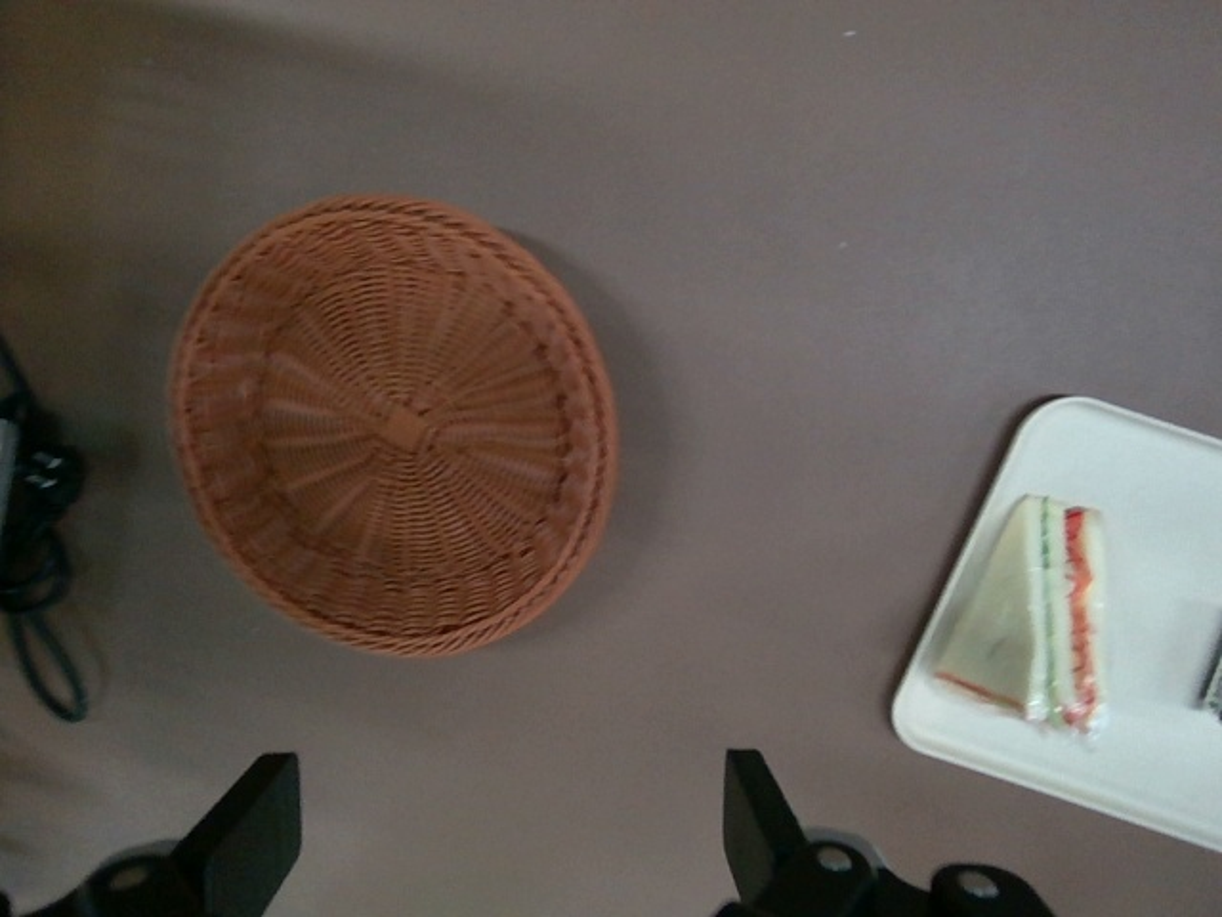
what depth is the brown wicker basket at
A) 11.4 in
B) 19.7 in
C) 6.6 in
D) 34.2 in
B
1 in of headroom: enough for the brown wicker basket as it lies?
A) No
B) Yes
A
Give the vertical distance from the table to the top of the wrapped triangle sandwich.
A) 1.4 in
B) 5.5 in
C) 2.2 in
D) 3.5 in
D
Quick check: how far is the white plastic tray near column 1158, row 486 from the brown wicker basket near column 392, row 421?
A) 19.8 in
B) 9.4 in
A
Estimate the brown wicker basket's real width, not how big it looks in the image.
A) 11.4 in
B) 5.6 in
A
